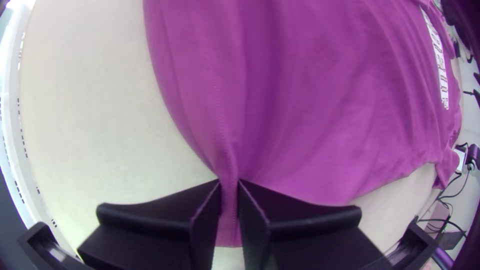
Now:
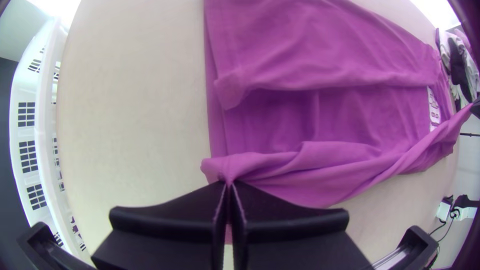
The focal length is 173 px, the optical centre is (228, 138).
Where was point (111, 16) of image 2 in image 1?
out of view
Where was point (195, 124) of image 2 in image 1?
[128, 8]
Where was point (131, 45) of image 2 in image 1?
out of view
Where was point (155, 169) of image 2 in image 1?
[86, 75]
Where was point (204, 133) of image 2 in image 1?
[137, 13]
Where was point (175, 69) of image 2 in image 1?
out of view
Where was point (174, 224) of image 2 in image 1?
on the gripper
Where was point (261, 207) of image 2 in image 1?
on the gripper
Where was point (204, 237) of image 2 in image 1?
on the gripper
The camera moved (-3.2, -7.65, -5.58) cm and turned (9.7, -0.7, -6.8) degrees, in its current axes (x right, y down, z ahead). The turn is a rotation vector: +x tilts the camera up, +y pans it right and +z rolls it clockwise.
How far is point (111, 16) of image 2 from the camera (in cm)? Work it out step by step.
Match in image 1: out of view, so can't triangulate
Depth by eye ≈ 14.9 cm
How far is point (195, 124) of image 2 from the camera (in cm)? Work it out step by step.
Match in image 1: (128, 8)
Lens distortion: too large to triangulate
Depth by eye ≈ 15.7 cm
